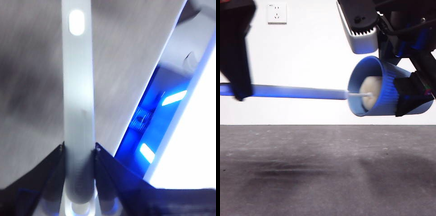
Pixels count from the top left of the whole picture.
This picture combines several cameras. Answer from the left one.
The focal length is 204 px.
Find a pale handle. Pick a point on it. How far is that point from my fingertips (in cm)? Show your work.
Where the fingertips would meet: at (79, 149), depth ~ 13.3 cm
Pale handle: at (77, 90), depth ~ 11.4 cm
Ahead = object depth - fingertip depth = 11.4 - 13.3 = -1.9 cm
Right of the fingertips ~ -0.1 cm
Down from the fingertips ~ -3.7 cm
Total distance = sqrt(ahead**2 + right**2 + down**2) = sqrt((-1.9)**2 + (-0.1)**2 + (-3.7)**2) = 4.2 cm
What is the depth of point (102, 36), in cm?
24.4
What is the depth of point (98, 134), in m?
0.244
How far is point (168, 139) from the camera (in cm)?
24.4
